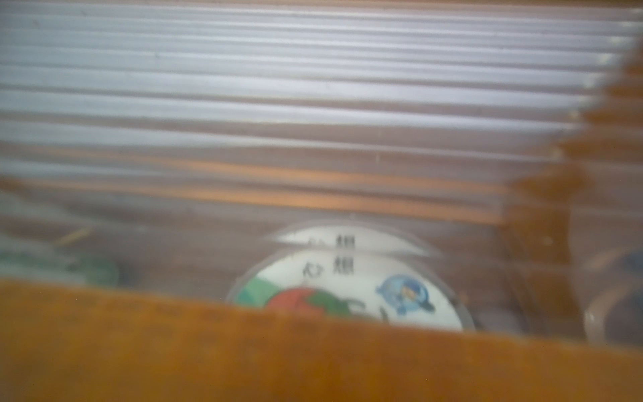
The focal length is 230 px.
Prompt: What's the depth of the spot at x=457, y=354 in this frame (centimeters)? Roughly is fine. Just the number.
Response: 7

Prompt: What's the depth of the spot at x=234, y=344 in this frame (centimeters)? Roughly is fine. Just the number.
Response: 5

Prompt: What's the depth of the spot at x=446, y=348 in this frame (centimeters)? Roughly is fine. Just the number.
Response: 7

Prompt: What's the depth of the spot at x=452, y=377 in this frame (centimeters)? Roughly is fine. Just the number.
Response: 6

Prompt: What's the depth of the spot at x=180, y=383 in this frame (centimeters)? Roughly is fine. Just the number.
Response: 4

